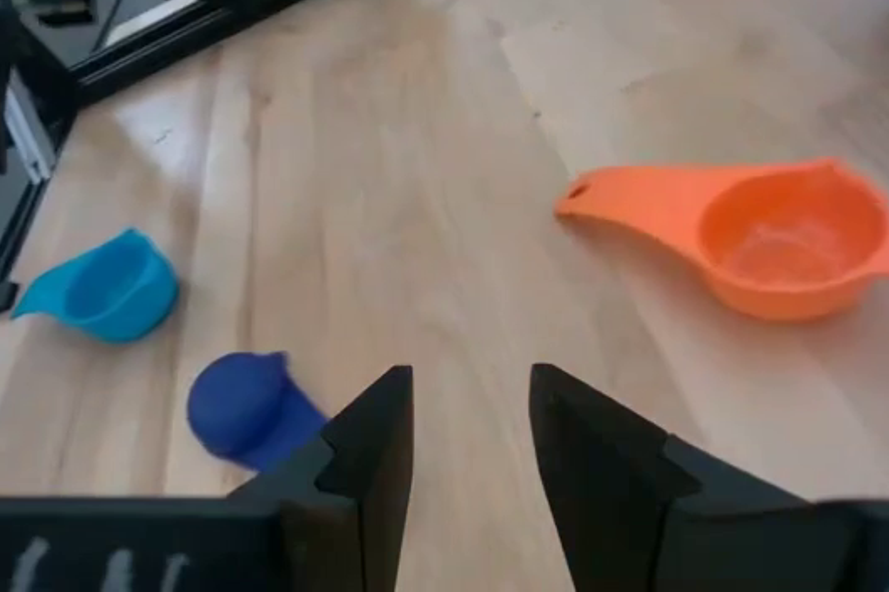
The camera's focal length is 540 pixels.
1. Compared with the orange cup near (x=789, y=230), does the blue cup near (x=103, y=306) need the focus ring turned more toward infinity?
Yes.
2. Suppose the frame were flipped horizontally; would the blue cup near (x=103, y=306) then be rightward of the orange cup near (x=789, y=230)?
Yes.
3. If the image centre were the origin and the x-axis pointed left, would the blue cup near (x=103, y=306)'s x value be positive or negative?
Positive.
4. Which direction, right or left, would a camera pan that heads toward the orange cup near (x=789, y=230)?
Right.
